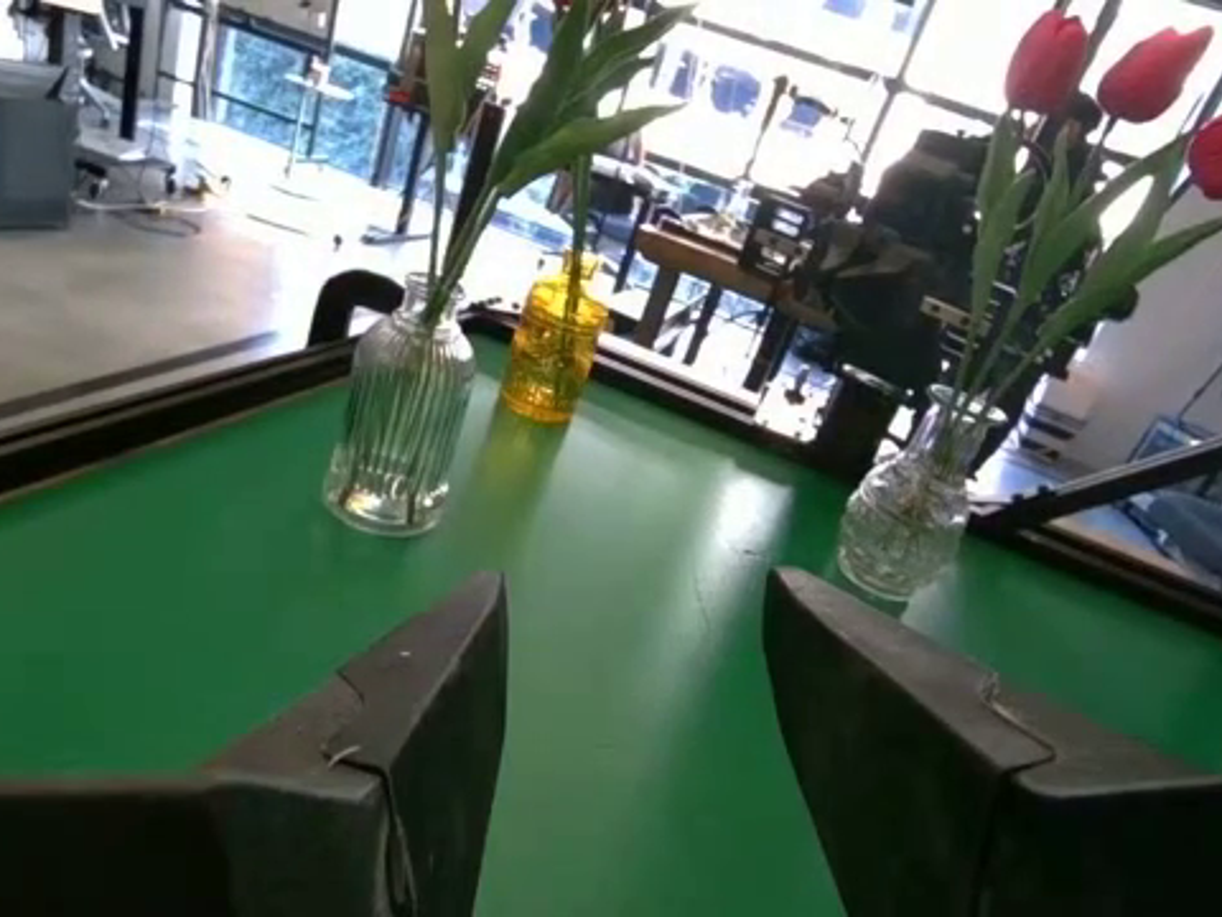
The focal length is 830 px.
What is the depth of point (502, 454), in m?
0.557
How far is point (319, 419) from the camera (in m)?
0.519
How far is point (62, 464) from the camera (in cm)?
38.3
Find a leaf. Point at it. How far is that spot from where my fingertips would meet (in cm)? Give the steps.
Where the fingertips would meet: at (637, 611), depth: about 11.0 cm
Leaf: at (584, 136), depth: about 37.9 cm
Ahead = object depth - fingertip depth = 37.9 - 11.0 = 26.9 cm
Right of the fingertips: about 0.1 cm
Down from the fingertips: about -17.1 cm
Total distance = sqrt(ahead^2 + right^2 + down^2) = sqrt(26.9^2 + 0.1^2 + (-17.1)^2) = 31.9 cm
